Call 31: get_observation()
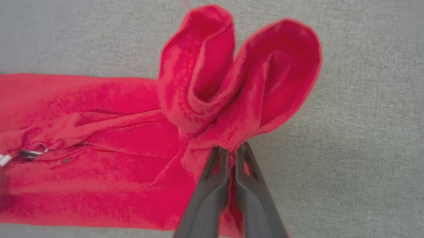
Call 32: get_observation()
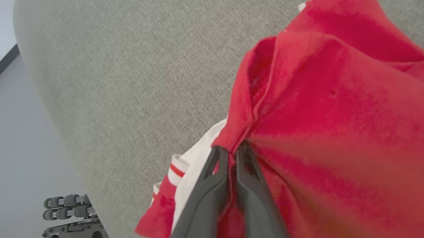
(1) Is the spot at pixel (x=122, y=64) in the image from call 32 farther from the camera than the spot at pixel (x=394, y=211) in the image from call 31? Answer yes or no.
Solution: Yes
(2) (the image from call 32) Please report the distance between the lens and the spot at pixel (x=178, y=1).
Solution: Roughly 17.8 cm
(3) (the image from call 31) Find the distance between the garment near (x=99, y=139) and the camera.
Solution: Roughly 18.7 cm
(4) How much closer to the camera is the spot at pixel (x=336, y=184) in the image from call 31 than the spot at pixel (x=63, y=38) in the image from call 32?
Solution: 9.5 cm
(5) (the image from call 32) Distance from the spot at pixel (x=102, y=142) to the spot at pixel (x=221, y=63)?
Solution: Roughly 12.2 cm
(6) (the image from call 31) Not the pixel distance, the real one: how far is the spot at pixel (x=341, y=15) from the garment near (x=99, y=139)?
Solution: Roughly 22.9 cm
